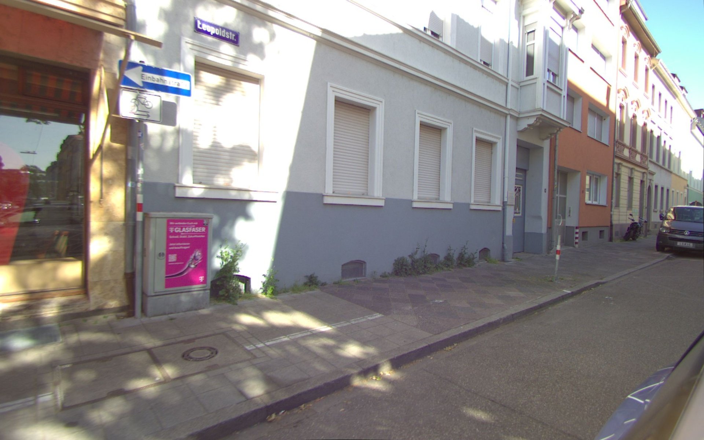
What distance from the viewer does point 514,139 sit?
1100 cm

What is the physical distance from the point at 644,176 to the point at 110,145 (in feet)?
89.9

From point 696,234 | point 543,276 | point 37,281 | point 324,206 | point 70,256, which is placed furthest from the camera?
point 696,234

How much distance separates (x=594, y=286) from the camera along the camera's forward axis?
7.64 meters

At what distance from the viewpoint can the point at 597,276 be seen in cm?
850

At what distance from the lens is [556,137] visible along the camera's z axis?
507 inches

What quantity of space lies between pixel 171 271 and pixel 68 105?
2234 mm

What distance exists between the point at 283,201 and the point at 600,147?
16.2 meters

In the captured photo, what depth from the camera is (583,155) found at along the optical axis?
48.2 ft

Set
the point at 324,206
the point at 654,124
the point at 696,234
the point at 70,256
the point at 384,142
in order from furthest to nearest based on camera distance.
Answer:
the point at 654,124 > the point at 696,234 > the point at 384,142 > the point at 324,206 > the point at 70,256

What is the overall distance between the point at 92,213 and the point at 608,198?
20.4 metres

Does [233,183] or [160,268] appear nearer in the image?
[160,268]

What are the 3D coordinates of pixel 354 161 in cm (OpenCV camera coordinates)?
(13, -102, 715)

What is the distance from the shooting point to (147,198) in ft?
15.1

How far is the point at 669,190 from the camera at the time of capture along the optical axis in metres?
27.7

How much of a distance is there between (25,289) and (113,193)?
4.60ft

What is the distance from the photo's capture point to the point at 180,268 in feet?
15.1

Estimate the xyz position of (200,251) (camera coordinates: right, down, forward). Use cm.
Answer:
(-192, 45, 478)

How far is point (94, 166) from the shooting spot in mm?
4270

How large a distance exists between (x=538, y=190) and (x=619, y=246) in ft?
18.9

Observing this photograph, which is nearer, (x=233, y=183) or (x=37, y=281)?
(x=37, y=281)

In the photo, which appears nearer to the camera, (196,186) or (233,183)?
(196,186)

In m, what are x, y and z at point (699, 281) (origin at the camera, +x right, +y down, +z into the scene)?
(8.08, 1.45, 8.36)
